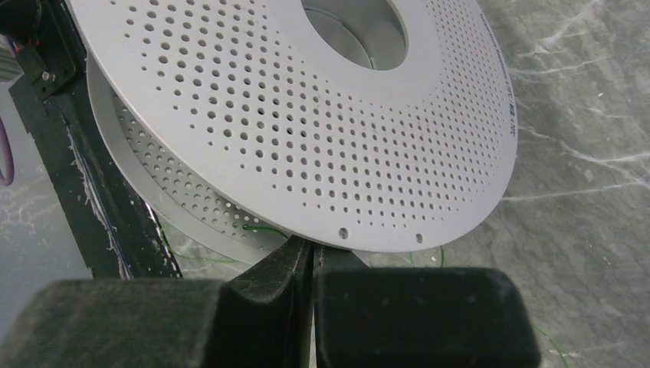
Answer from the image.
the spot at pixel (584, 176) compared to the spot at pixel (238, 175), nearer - The spot at pixel (238, 175).
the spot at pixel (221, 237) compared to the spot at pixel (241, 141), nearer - The spot at pixel (241, 141).
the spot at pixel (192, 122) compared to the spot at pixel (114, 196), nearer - The spot at pixel (192, 122).
